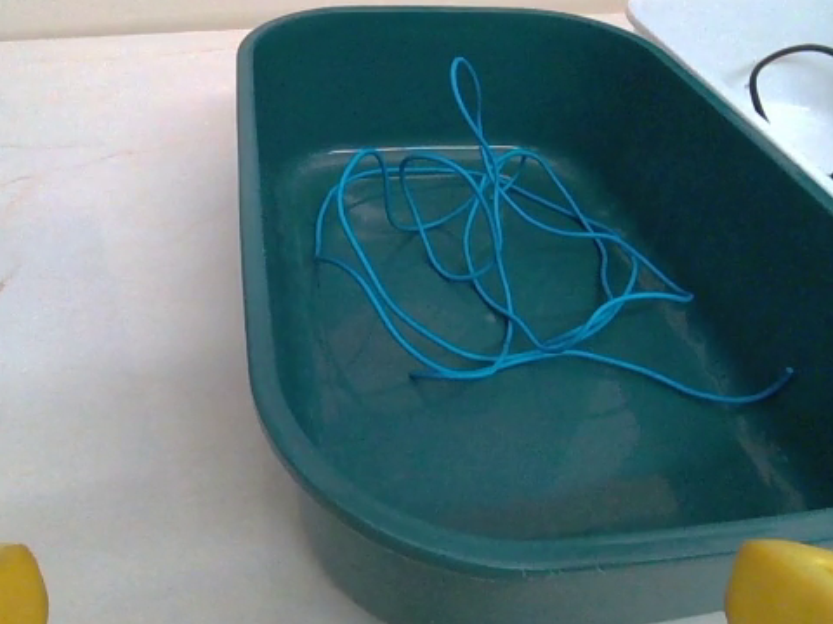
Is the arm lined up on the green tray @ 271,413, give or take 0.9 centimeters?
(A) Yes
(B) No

(B)

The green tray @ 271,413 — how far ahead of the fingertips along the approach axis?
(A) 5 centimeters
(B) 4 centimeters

(B)

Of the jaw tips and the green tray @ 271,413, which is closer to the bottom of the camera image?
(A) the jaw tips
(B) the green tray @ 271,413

(A)

